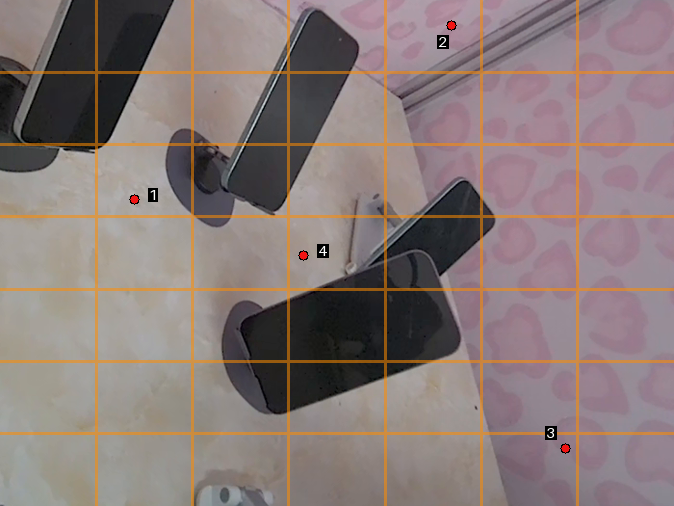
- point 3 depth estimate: 0.89 m
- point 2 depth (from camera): 0.95 m
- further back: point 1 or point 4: Point 4
